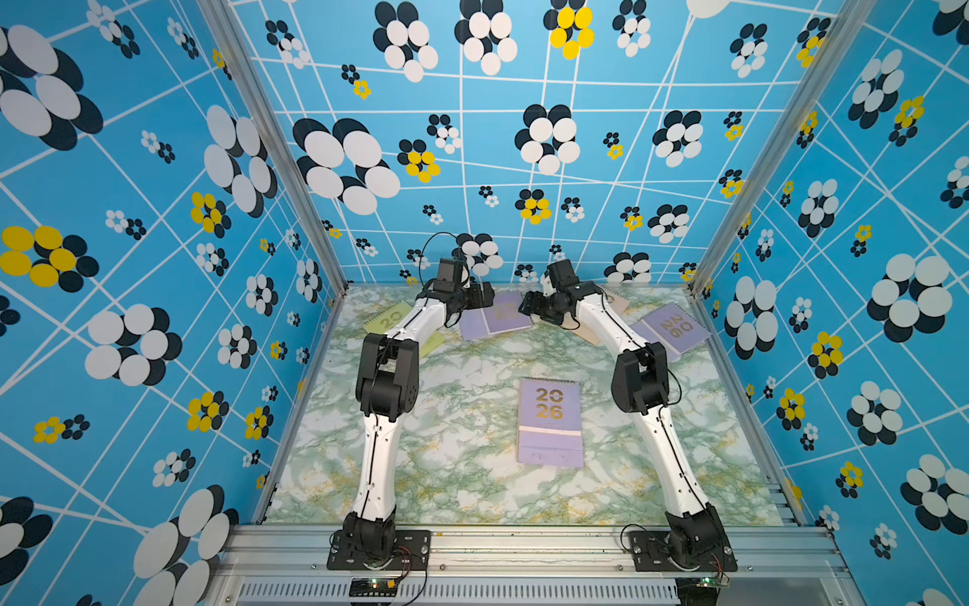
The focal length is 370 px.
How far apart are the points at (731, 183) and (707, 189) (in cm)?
5.6
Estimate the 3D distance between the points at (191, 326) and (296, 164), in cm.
49.1
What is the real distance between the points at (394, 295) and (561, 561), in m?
0.86
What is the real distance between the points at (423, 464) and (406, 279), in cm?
62.8
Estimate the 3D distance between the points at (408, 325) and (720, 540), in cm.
67.7
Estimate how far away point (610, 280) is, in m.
1.26
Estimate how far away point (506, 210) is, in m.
1.06
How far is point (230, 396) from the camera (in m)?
0.77
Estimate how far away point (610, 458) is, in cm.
87.6
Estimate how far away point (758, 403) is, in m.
0.98
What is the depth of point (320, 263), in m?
1.15
